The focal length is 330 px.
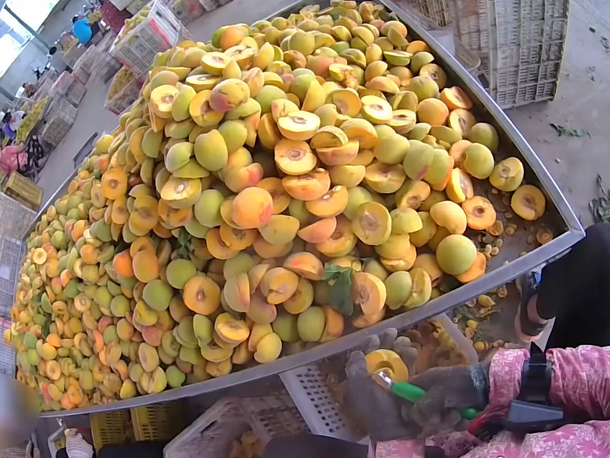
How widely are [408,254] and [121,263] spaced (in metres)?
0.60

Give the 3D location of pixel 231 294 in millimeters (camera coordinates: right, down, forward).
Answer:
(-121, 105, 519)

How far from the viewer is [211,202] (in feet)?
1.69

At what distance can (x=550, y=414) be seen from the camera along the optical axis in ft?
0.78

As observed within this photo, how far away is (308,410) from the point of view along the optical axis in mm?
611

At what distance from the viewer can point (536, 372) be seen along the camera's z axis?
27.6 centimetres

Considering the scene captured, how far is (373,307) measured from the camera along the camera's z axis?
0.45 meters

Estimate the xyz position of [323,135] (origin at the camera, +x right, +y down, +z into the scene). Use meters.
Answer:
(0.025, -0.140, 0.479)

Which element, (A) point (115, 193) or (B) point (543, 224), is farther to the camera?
(A) point (115, 193)

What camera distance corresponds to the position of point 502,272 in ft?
1.32

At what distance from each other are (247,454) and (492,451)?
839 millimetres

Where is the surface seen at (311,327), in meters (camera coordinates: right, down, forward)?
(0.008, 0.161, 0.524)

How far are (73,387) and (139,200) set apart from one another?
689mm

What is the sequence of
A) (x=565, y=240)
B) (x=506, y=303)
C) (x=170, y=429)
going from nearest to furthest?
(x=565, y=240), (x=506, y=303), (x=170, y=429)

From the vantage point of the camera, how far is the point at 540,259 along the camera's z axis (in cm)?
39.2

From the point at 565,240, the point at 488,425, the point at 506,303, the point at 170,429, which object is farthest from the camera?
the point at 170,429

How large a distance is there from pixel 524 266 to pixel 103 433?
1481mm

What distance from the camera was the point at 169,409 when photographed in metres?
0.94

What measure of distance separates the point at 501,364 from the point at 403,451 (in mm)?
161

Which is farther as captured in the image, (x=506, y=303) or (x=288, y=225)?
(x=506, y=303)

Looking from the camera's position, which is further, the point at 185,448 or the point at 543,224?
the point at 185,448

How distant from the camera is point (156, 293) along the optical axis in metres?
0.63

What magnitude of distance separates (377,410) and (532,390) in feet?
0.64
